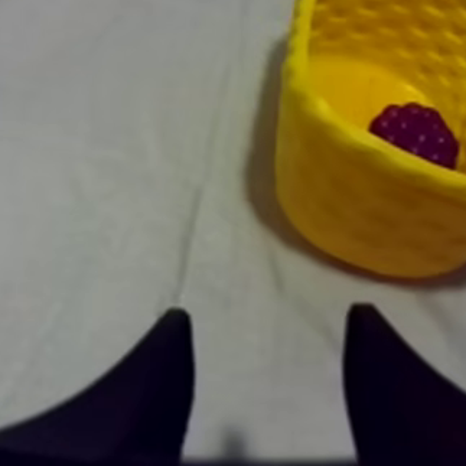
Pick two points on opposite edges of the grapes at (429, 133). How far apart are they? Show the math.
Real size ≈ 5.6 cm
Edges: (381, 113), (458, 146)
Size in pixels = √((458 − 381)² + (146 − 113)²) = 84 px
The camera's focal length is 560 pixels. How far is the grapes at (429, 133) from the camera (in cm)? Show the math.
Distance from the camera = focal length × real size ÷ size in pixels = 560 × 5.6 ÷ 84 = 37.3 cm
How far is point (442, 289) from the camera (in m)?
0.344
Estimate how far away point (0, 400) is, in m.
0.225
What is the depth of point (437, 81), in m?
0.444
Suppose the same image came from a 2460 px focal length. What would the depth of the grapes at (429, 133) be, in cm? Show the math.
Distance from the camera = focal length × real size ÷ size in pixels = 2460 × 5.6 ÷ 84 = 164.0 cm
